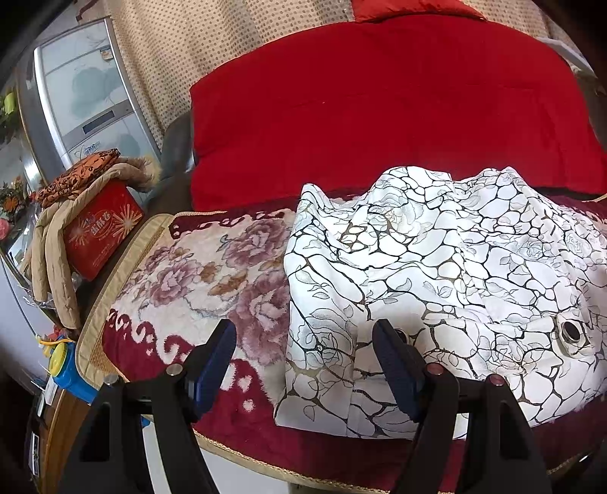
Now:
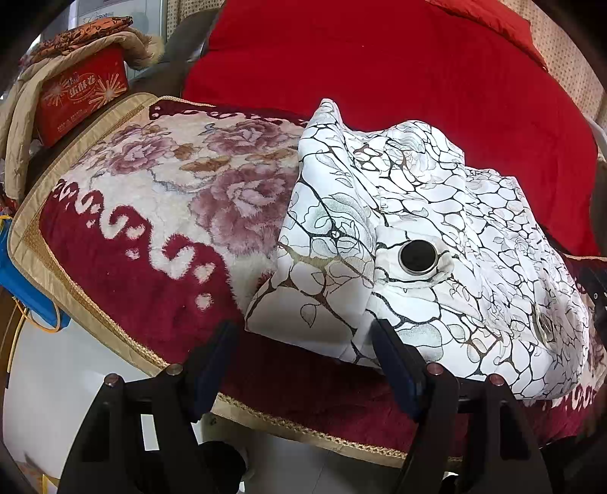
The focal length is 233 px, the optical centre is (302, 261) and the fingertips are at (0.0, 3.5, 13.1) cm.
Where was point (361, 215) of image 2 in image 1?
[339, 323]
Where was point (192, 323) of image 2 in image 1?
[244, 421]
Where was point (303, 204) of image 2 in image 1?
[295, 324]
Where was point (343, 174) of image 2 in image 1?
[319, 287]
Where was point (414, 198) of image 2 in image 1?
[403, 265]
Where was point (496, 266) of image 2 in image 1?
[507, 293]
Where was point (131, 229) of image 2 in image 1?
[184, 355]
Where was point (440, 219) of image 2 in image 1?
[434, 273]
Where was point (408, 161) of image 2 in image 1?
[392, 222]
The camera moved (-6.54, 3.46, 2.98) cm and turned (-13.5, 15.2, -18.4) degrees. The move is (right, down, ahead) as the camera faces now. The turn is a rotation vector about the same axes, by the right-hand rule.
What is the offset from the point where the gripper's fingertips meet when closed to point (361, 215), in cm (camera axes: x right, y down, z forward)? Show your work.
In image 1: (339, 323)
Lens distortion: small
With the camera's turn undone = (339, 323) rotated by (13.5, -15.2, 18.4) degrees = (265, 266)
Parallax in x = 265 - 361 = -96 px
Pixels from centre = 265 - 302 = -37 px
Depth = (focal length · move right - pixels from centre · move ahead) / parallax = (233 · (-6.54) - (-37) · 2.98) / (-96) = (-1523.82 - (-110.26)) / (-96) = -1413.56 / (-96) = 14.7 cm
Right of the camera ≈ 3.9 cm
Down from the camera ≈ -3.0 cm
From the fingertips = (right, down, depth) - fingertips = (3.9, -3.0, 14.7) - (0.0, 3.5, 13.1) = (3.9, -6.5, 1.6) cm
Would closing now pinch that exact spot? no
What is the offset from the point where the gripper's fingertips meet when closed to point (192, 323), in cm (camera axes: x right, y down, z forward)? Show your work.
In image 1: (244, 421)
Lens distortion: too large to triangulate
Depth ≈ 16.7 cm
Right of the camera ≈ -8.8 cm
Down from the camera ≈ 4.9 cm
From the fingertips = (right, down, depth) - fingertips = (-8.8, 4.9, 16.7) - (0.0, 3.5, 13.1) = (-8.8, 1.4, 3.6) cm
Would closing now pinch that exact spot? no
